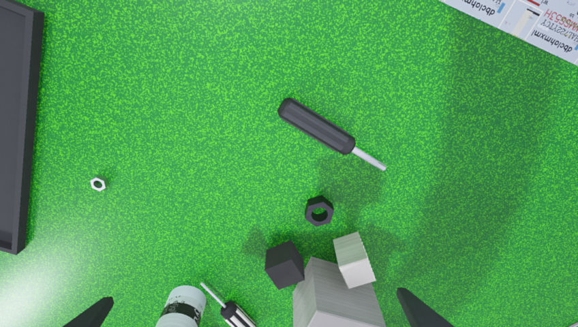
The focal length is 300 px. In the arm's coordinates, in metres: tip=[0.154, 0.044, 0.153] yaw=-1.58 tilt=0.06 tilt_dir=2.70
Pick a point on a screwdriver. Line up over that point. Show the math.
Screwdriver: pixel (322, 130)
Spot straight below the gripper: (275, 135)
Offset right in the image ≈ 0.042 m
Offset up in the image ≈ 0.011 m
Image right, in the arm's axes = (cos(yaw), sin(yaw)) = (cos(-1.58), sin(-1.58)) = (-0.009, -1.000)
Image up, in the arm's axes = (-sin(yaw), cos(yaw)) = (1.000, -0.009)
Move = offset right * image right + offset up * image up = 0.042 * (-0.009, -1.000) + 0.011 * (1.000, -0.009) = (0.011, -0.042) m
Target = tip + move = (0.154, 0.044) + (0.011, -0.042) = (0.165, 0.002) m
Distance to move = sqrt(0.011^2 + (-0.042)^2) = 0.043 m
Lined up to begin with (within 0.02 m)? 0.043 >= 0.02, so no
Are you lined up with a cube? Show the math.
Cube: pixel (284, 265)
Spot straight below the gripper: (275, 135)
Offset right in the image ≈ 0.008 m
Offset up in the image ≈ -0.125 m
Image right, in the arm's axes = (cos(yaw), sin(yaw)) = (cos(-1.58), sin(-1.58)) = (-0.009, -1.000)
Image up, in the arm's axes = (-sin(yaw), cos(yaw)) = (1.000, -0.009)
Move = offset right * image right + offset up * image up = 0.008 * (-0.009, -1.000) + (-0.125) * (1.000, -0.009) = (-0.125, -0.007) m
Target = tip + move = (0.154, 0.044) + (-0.125, -0.007) = (0.029, 0.037) m
Distance to move = sqrt((-0.125)^2 + (-0.007)^2) = 0.125 m
Lined up (within 0.02 m)? 0.125 >= 0.02, so no
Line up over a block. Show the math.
Block: pixel (353, 260)
Spot straight below the gripper: (275, 135)
Offset right in the image ≈ 0.073 m
Offset up in the image ≈ -0.111 m
Image right, in the arm's axes = (cos(yaw), sin(yaw)) = (cos(-1.58), sin(-1.58)) = (-0.009, -1.000)
Image up, in the arm's axes = (-sin(yaw), cos(yaw)) = (1.000, -0.009)
Move = offset right * image right + offset up * image up = 0.073 * (-0.009, -1.000) + (-0.111) * (1.000, -0.009) = (-0.112, -0.072) m
Target = tip + move = (0.154, 0.044) + (-0.112, -0.072) = (0.042, -0.028) m
Distance to move = sqrt((-0.112)^2 + (-0.072)^2) = 0.133 m
Lined up to begin with (within 0.02 m)? 0.133 >= 0.02, so no
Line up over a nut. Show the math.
Nut: pixel (321, 216)
Spot straight below the gripper: (275, 135)
Offset right in the image ≈ 0.045 m
Offset up in the image ≈ -0.085 m
Image right, in the arm's axes = (cos(yaw), sin(yaw)) = (cos(-1.58), sin(-1.58)) = (-0.009, -1.000)
Image up, in the arm's axes = (-sin(yaw), cos(yaw)) = (1.000, -0.009)
Move = offset right * image right + offset up * image up = 0.045 * (-0.009, -1.000) + (-0.085) * (1.000, -0.009) = (-0.085, -0.044) m
Target = tip + move = (0.154, 0.044) + (-0.085, -0.044) = (0.069, 0.000) m
Distance to move = sqrt((-0.085)^2 + (-0.044)^2) = 0.096 m
Lined up to begin with (within 0.02 m)? 0.096 >= 0.02, so no
